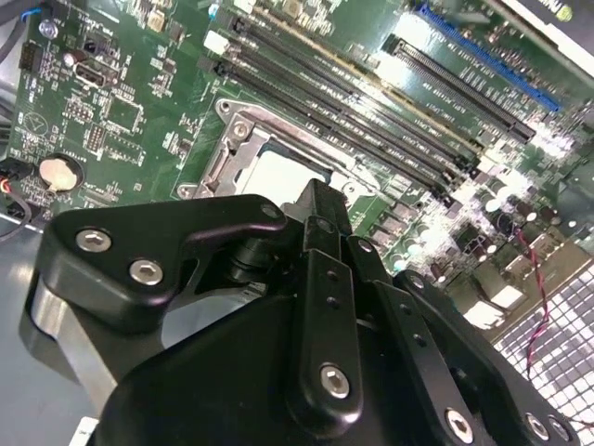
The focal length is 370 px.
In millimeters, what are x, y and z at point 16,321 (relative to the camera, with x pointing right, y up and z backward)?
(-136, -49, -177)

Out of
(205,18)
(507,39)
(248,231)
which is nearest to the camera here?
(248,231)

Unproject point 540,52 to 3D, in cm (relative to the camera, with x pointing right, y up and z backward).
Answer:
(8.0, 5.5, -11.9)

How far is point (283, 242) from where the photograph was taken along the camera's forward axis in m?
0.116

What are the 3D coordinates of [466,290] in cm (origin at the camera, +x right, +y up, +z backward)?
(11.2, -4.6, -24.1)

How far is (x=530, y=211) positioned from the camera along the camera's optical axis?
0.215 meters

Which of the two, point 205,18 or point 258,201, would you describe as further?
point 205,18

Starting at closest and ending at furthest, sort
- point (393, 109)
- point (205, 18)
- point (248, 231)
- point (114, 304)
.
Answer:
point (114, 304) → point (248, 231) → point (205, 18) → point (393, 109)

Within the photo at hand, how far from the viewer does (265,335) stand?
0.077 metres

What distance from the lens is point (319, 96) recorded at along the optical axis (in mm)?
189

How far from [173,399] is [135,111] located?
0.574 ft

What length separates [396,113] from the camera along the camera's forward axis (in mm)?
194

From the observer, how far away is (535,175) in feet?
0.704

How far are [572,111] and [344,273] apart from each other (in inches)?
6.36

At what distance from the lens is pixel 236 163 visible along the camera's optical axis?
0.663ft

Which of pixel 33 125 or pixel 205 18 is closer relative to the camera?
pixel 205 18

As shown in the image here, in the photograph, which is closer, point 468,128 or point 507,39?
point 507,39

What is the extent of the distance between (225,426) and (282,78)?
164 mm

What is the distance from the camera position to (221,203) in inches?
4.17

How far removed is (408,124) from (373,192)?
44 millimetres

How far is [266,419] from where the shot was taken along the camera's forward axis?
0.199 ft

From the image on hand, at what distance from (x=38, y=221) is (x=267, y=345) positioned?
21.6cm

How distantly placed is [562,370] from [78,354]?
1.128 ft
